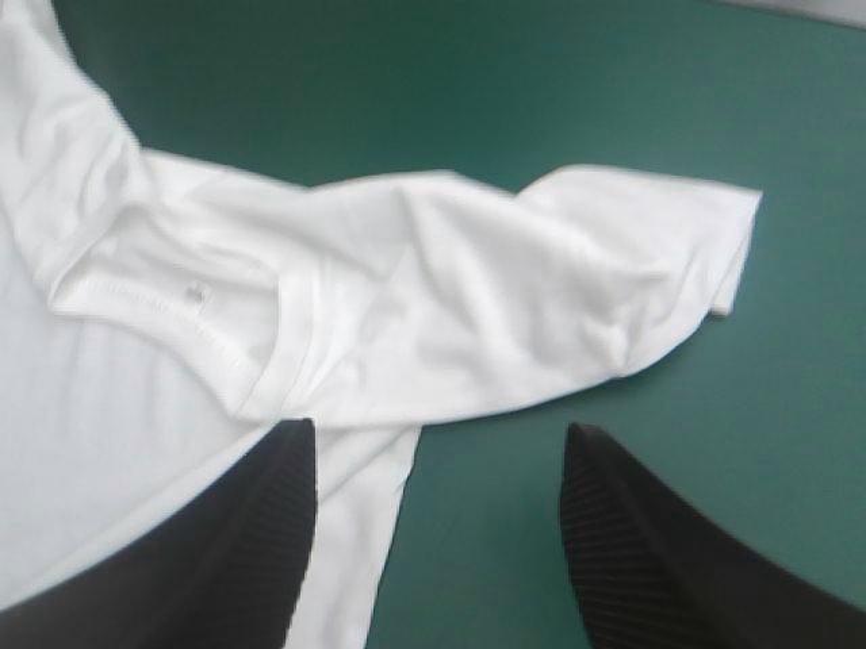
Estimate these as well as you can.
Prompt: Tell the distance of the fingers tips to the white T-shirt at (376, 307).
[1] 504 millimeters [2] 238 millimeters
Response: 2

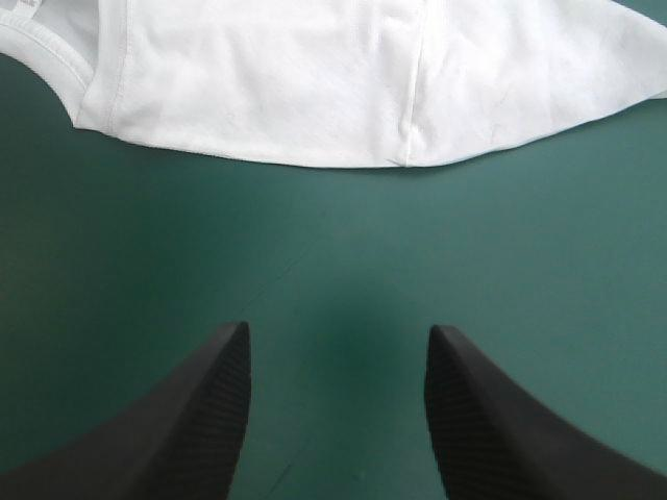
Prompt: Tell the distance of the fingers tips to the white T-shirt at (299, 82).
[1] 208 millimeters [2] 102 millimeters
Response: 1

